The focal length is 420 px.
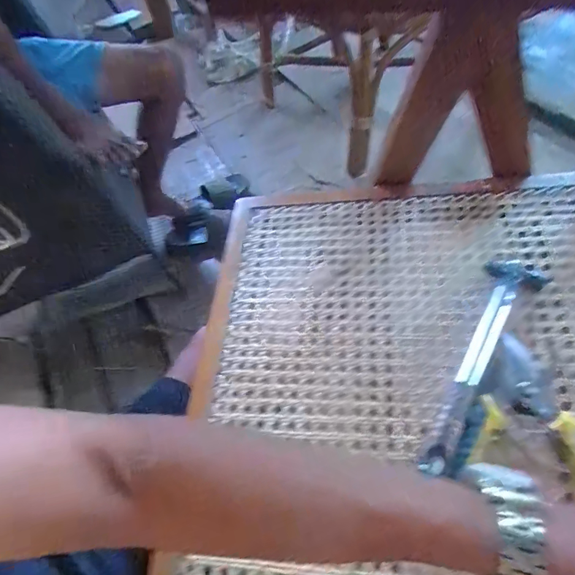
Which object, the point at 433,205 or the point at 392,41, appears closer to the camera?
the point at 433,205

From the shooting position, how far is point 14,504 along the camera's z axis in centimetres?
19.2

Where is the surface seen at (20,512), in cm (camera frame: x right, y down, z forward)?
(-12.4, 10.5, 19.5)

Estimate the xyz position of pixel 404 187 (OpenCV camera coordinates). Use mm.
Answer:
(147, -126, 527)

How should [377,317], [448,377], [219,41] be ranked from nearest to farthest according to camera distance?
1. [448,377]
2. [377,317]
3. [219,41]

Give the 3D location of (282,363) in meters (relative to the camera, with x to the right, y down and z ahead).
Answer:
(-0.005, 0.080, 0.440)

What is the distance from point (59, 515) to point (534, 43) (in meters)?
1.537

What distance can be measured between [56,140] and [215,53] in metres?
0.982

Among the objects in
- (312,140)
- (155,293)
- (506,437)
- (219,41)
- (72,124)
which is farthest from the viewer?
(219,41)

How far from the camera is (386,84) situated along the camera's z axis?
39.31 inches

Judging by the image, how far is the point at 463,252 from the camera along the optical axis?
47.1 centimetres

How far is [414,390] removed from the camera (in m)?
0.400

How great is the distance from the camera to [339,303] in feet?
1.527

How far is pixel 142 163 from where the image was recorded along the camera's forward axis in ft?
3.489

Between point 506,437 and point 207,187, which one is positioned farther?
point 207,187

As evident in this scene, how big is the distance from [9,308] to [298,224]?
854 mm

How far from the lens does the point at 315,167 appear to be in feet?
4.538

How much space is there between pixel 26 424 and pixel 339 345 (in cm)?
29.3

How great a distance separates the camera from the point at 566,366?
385 millimetres

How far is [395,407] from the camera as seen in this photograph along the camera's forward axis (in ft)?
1.290

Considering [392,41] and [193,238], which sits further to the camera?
[193,238]

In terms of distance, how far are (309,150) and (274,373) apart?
1.035 m

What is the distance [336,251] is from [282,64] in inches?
39.45
